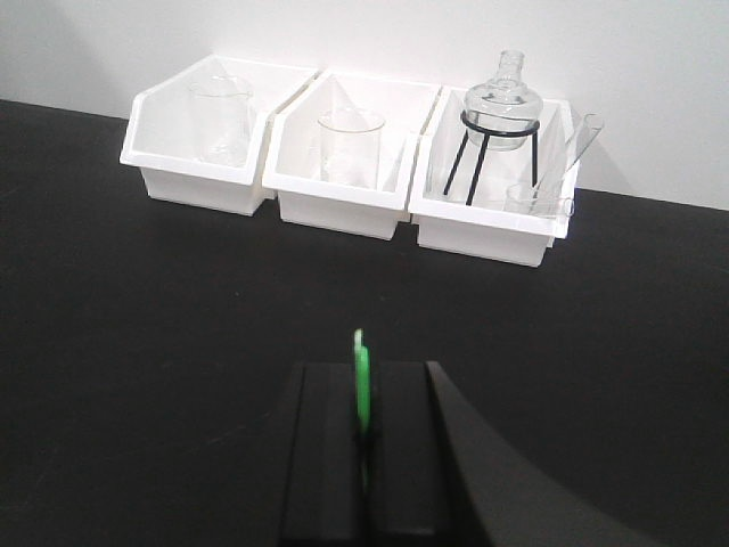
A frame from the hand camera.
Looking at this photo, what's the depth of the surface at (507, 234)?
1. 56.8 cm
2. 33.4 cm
1. 56.8 cm
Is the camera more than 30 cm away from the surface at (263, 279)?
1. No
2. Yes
2. Yes
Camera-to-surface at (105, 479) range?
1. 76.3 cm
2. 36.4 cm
2. 36.4 cm
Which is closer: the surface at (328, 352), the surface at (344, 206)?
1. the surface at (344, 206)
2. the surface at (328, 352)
2. the surface at (328, 352)
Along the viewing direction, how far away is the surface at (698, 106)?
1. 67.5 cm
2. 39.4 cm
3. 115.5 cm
1. 67.5 cm
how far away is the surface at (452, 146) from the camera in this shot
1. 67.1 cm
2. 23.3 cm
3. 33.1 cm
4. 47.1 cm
1. 67.1 cm
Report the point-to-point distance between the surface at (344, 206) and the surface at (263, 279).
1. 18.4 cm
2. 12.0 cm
2. 12.0 cm
